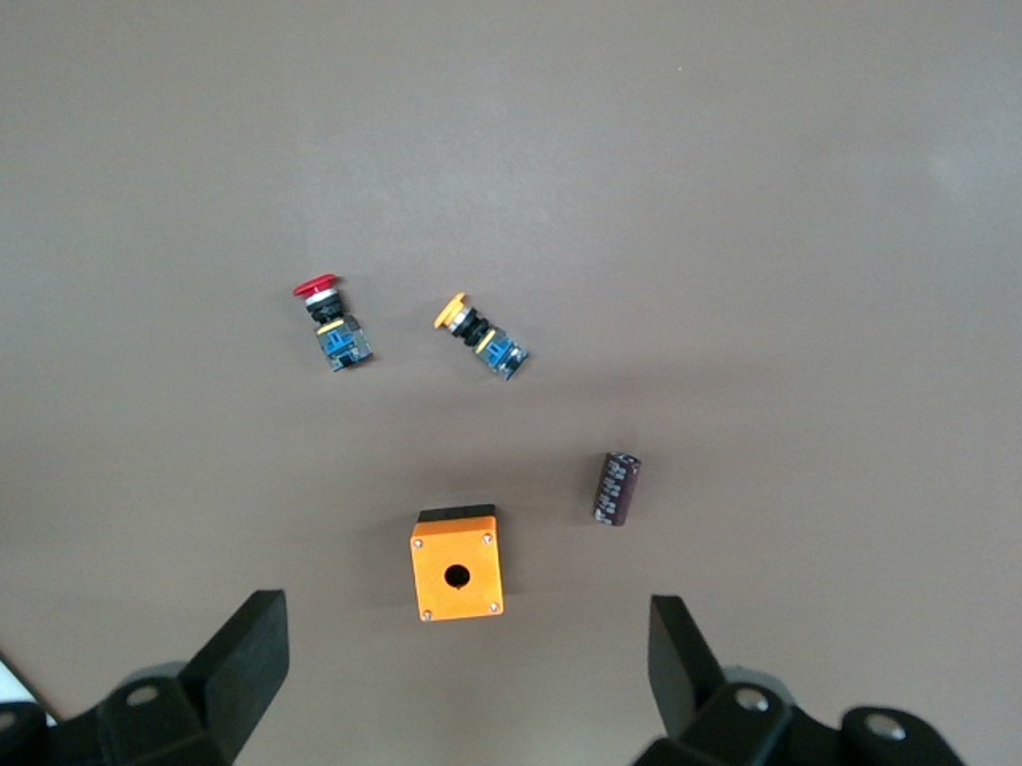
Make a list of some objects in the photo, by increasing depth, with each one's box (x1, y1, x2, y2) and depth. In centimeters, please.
1. yellow push button switch: [410, 504, 503, 621]; 51.8 cm
2. black cylindrical capacitor: [594, 452, 642, 527]; 54.9 cm

